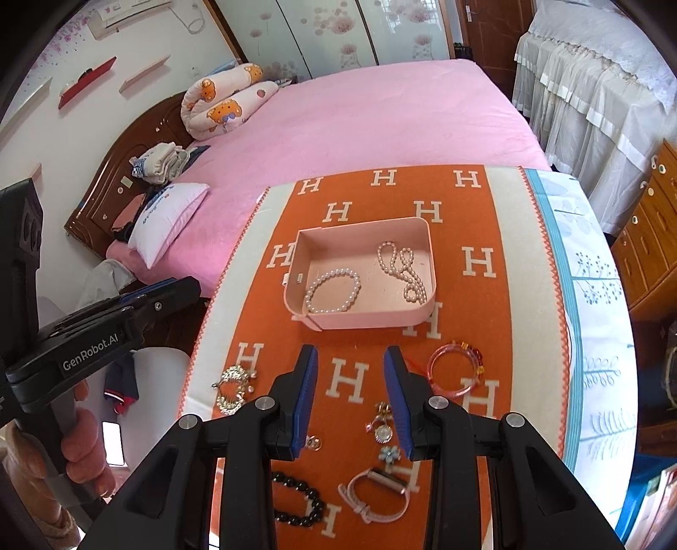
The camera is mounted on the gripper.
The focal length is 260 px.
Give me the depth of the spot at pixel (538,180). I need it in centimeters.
34.4 centimeters
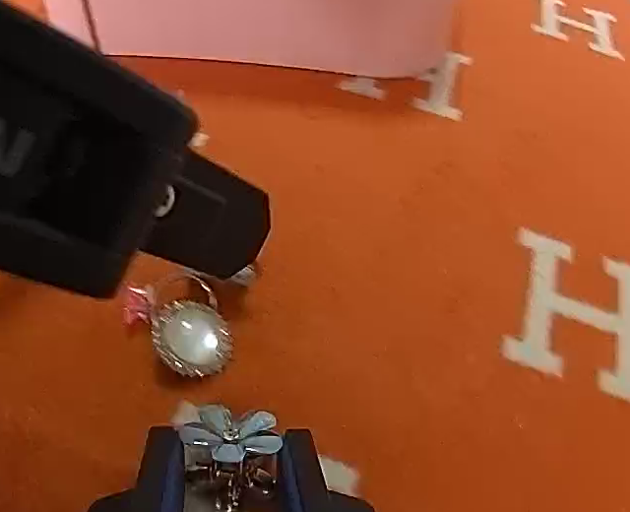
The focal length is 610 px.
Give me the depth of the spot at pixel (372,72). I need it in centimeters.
22.0 centimeters
